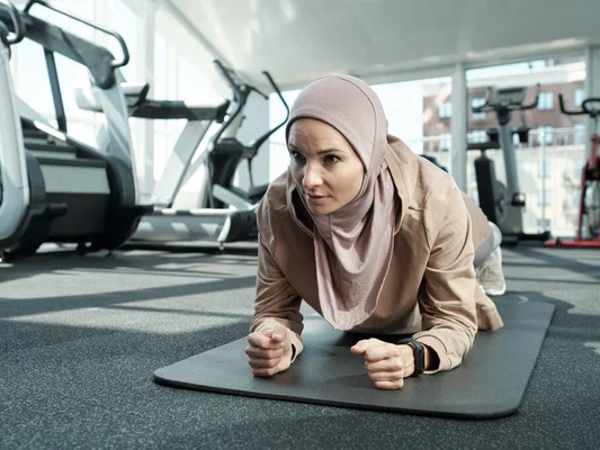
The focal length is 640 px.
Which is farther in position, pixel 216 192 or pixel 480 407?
pixel 216 192

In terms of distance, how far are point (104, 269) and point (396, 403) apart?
119 inches

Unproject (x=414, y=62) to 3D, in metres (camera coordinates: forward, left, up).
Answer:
(7.92, -1.42, 2.01)

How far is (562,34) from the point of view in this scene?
22.9ft

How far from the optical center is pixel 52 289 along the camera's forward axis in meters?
2.82

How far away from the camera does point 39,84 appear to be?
6.67m

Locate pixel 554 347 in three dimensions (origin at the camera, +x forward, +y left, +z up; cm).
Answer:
(165, -65, -31)

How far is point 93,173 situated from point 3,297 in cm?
190

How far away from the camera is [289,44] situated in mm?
8124

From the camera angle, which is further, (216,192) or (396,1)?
(396,1)

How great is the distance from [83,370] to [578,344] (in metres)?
1.24

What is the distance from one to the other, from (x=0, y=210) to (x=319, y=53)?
539 cm

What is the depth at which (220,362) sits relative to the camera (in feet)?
4.54

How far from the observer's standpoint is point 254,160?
9370 mm

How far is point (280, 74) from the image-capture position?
874cm

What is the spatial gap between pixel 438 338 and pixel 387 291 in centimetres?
16

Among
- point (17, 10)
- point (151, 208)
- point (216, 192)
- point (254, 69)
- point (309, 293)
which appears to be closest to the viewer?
point (309, 293)

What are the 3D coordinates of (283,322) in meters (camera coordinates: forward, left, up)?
(1.36, 0.04, -0.21)

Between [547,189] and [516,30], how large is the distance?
186 centimetres

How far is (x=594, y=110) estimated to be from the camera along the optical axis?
19.5 ft

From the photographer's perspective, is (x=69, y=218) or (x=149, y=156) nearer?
(x=69, y=218)

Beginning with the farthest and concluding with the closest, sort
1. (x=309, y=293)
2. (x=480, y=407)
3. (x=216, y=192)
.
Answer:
(x=216, y=192) → (x=309, y=293) → (x=480, y=407)

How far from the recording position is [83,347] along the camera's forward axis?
1.63 m
